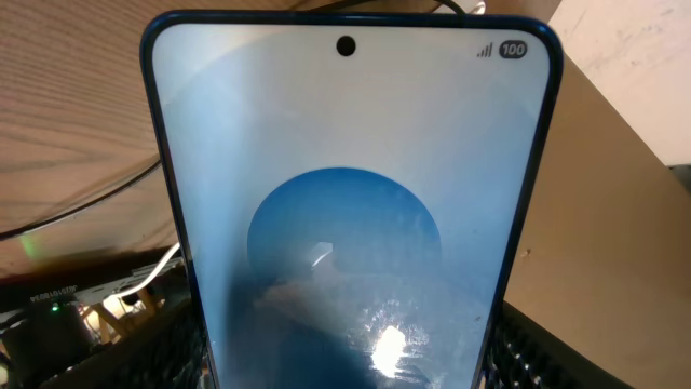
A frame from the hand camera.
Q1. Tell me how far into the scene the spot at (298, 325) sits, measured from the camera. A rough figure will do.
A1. 0.08 m.

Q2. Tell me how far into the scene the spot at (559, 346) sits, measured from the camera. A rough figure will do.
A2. 0.07 m.

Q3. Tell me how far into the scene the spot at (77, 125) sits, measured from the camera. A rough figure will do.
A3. 0.22 m.

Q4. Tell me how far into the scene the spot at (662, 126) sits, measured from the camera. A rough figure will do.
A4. 0.61 m.

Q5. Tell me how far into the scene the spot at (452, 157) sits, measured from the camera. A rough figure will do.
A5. 0.07 m.

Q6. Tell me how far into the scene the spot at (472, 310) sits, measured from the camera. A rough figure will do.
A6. 0.08 m.

